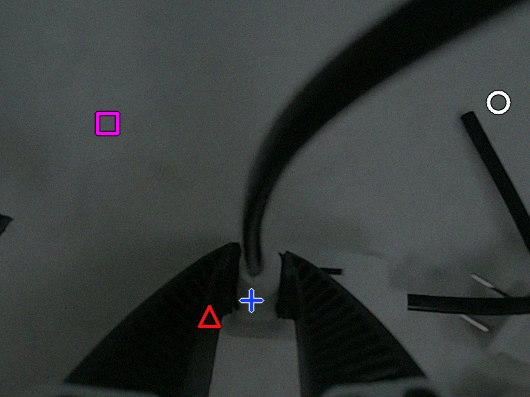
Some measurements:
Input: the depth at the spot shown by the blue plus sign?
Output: 12.3 centimetres
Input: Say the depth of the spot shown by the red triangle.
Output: 10.5 centimetres
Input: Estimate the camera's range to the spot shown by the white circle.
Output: 14.9 centimetres
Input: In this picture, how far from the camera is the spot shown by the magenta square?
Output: 14.0 centimetres
